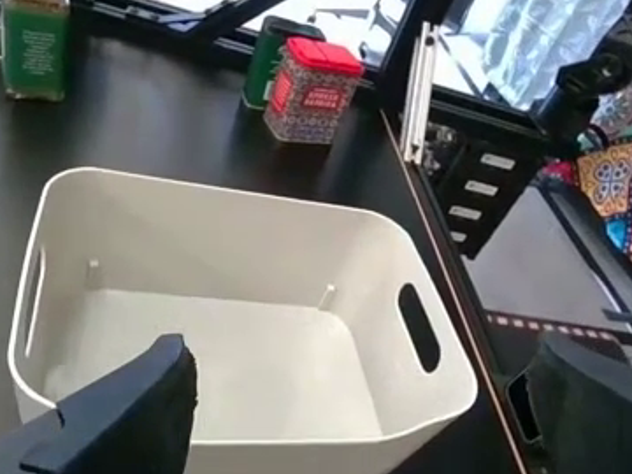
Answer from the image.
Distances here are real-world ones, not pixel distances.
Distance (the point at x=90, y=413, the point at x=476, y=139) - 703 mm
Distance (the point at x=567, y=350, the point at x=260, y=183) - 397 mm
Distance (the point at x=188, y=341, the point at x=14, y=76) - 261 mm
depth at the point at x=567, y=350 - 94 mm
the point at x=90, y=413 z distance from camera - 71 mm
further back: the point at x=188, y=341 or the point at x=476, y=139 - the point at x=476, y=139
the point at x=14, y=76 camera range - 429 mm
the point at x=374, y=318 camera range - 345 mm
